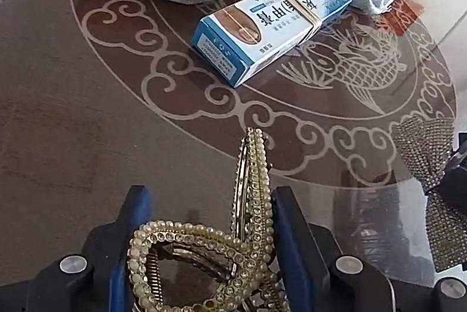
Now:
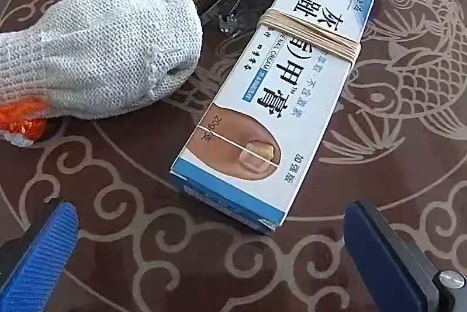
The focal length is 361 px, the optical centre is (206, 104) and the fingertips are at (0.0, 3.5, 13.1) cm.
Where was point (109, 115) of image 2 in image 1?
out of view
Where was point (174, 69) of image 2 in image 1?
out of view
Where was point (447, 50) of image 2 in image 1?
[379, 65]
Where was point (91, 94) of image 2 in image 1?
out of view
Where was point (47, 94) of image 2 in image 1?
out of view
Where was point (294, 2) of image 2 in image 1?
out of view
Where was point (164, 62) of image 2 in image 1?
out of view
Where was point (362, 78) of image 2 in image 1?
[316, 49]
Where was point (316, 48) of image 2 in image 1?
[296, 10]
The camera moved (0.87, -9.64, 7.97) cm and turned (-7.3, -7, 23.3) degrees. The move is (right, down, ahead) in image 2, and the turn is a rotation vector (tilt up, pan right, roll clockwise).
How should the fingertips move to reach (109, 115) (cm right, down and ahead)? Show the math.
Same point in image 1: out of view, so can't triangulate
Depth by eye ~ 15.1 cm
Right of the camera = (x - centre x) * depth / focal length = (109 - 206) * 15.1 / 361 = -4.1 cm
Down from the camera = (y - centre y) * depth / focal length = (115 - 104) * 15.1 / 361 = 0.5 cm
Offset = (right, down, depth) - fingertips = (-4.1, 0.5, 15.1) - (0.0, 3.5, 13.1) = (-4.1, -3.0, 2.0) cm
Between the fingers? no
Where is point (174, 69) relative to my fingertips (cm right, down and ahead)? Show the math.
Same point in image 1: out of view, so can't triangulate
Depth by eye ~ 15.0 cm
Right of the camera = (x - centre x) * depth / focal length = (174 - 206) * 15.0 / 361 = -1.3 cm
Down from the camera = (y - centre y) * depth / focal length = (69 - 104) * 15.0 / 361 = -1.5 cm
Offset = (right, down, depth) - fingertips = (-1.3, -1.5, 15.0) - (0.0, 3.5, 13.1) = (-1.3, -5.0, 1.9) cm
Between the fingers? no
